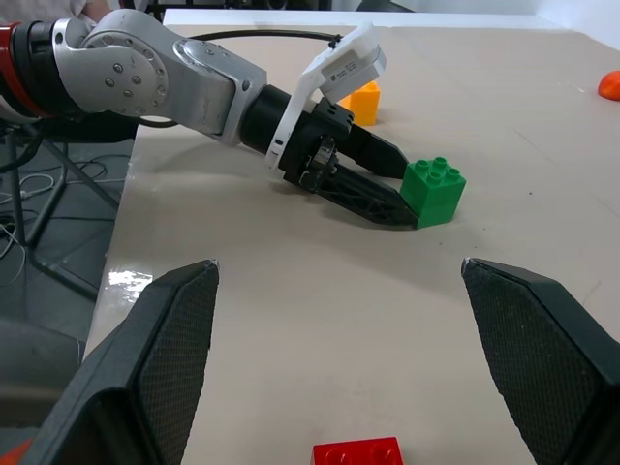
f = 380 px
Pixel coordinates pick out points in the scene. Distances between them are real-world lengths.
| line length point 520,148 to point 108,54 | 0.358 m |
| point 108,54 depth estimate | 0.227 m |
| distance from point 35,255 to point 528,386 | 1.429 m |
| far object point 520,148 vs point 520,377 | point 520,148 |
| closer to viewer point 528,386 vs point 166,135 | point 528,386 |
